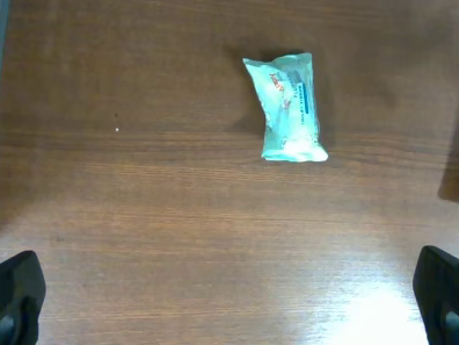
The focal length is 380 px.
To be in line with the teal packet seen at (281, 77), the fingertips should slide 2.0 inches to the right.
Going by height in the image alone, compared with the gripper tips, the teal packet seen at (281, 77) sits higher.
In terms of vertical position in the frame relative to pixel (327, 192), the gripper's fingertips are further down.
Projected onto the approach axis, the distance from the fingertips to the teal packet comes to 12.4 inches.
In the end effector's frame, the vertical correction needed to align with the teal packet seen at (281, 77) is 1.8 inches down.
